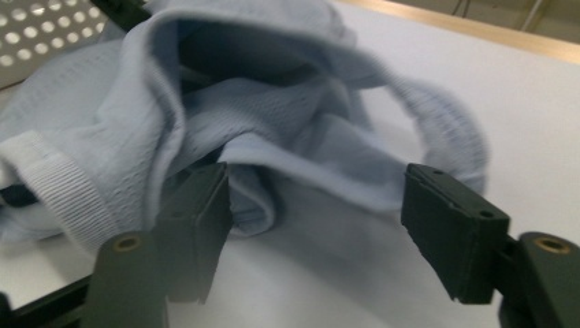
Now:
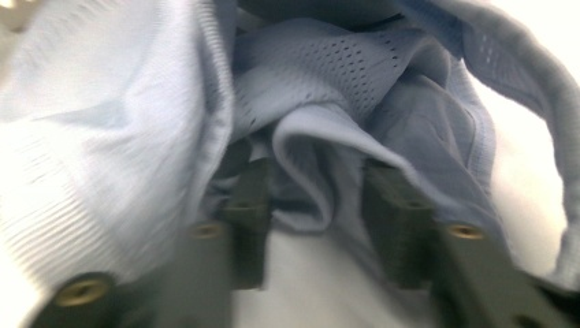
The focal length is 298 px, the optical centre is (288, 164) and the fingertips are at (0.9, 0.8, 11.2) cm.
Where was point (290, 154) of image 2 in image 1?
[232, 172]
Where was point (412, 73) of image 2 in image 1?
[319, 113]
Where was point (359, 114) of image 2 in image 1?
[283, 143]
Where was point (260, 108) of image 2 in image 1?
[200, 139]
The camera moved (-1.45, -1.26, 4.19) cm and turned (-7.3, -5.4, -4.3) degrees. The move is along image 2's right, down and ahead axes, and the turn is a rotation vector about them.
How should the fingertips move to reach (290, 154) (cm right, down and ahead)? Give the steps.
Match in image 1: (232, 172)
Lens distortion: small
With the camera's turn undone = (232, 172) rotated by (7.3, 5.4, 4.3) degrees = (261, 131)
Parallax in x = 261 − 290 = -29 px
Pixels from centre = 261 − 288 = -27 px
Depth = (focal length × move right − pixels from centre × move ahead) ÷ parallax = (298 × (-1.45) − (-27) × 4.19) ÷ (-29) = (-432.1 − (-113.13)) ÷ (-29) = -318.97 ÷ (-29) = 11.0 cm
Right of the camera = (x − centre x) × depth ÷ focal length = (290 − 288) × 11.0 ÷ 298 = 0.1 cm
Down from the camera = (y − centre y) × depth ÷ focal length = (154 − 164) × 11.0 ÷ 298 = -0.4 cm
Offset = (right, down, depth) − fingertips = (0.1, -0.4, 11.0) − (0.9, 0.8, 11.2) = (-0.8, -1.2, -0.2) cm
Between the fingers? maybe
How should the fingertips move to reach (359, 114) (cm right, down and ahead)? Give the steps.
Match in image 1: (283, 143)
Lens distortion: small
With the camera's turn undone = (283, 143) rotated by (7.3, 5.4, 4.3) degrees = (314, 105)
Parallax in x = 314 − 359 = -45 px
Pixels from centre = 314 − 288 = 26 px
Depth = (focal length × move right − pixels from centre × move ahead) ÷ parallax = (298 × (-1.45) − 26 × 4.19) ÷ (-45) = (-432.1 − 108.94) ÷ (-45) = -541.04 ÷ (-45) = 12.0 cm
Right of the camera = (x − centre x) × depth ÷ focal length = (359 − 288) × 12.0 ÷ 298 = 2.9 cm
Down from the camera = (y − centre y) × depth ÷ focal length = (114 − 164) × 12.0 ÷ 298 = -2.0 cm
Offset = (right, down, depth) − fingertips = (2.9, -2.0, 12.0) − (0.9, 0.8, 11.2) = (2.0, -2.8, 0.8) cm
Between the fingers? no
